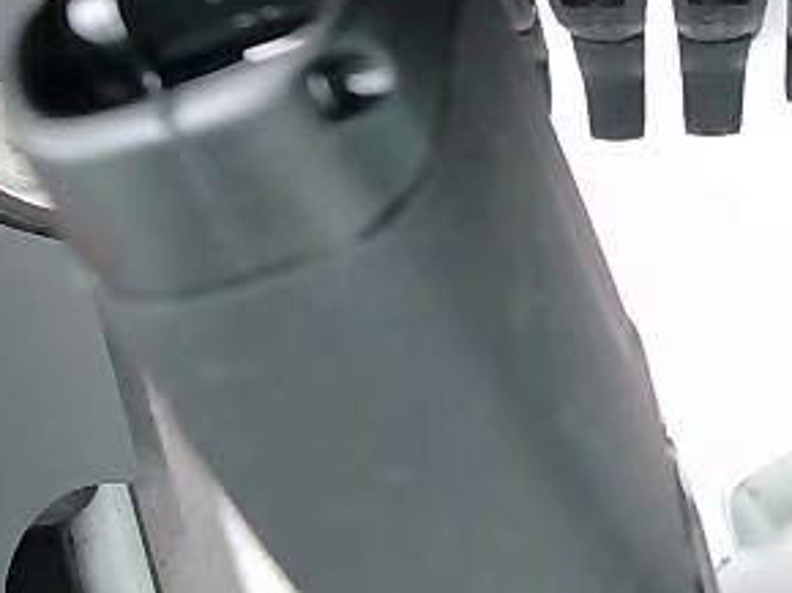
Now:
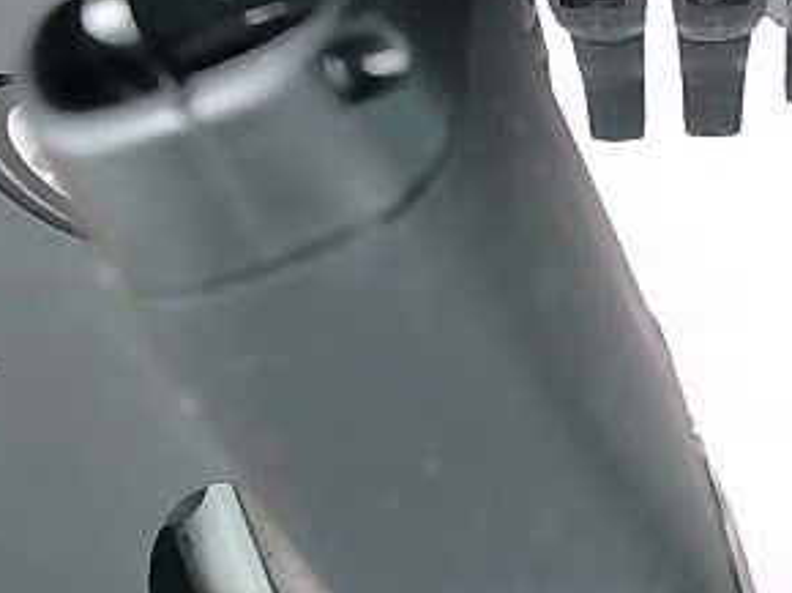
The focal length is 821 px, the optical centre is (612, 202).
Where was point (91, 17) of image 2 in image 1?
on the gripper
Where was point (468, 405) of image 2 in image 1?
moved
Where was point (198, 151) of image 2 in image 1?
moved
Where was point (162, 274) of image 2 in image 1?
on the gripper
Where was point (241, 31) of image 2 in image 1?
on the gripper
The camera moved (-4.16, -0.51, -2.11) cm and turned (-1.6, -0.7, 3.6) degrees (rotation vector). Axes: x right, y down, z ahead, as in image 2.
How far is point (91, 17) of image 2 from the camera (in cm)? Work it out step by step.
Match in image 1: it moves with the camera, so can't triangulate
Depth ≈ 5.1 cm
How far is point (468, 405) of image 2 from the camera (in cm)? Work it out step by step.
Match in image 1: it moved, so can't triangulate
Depth ≈ 5.9 cm
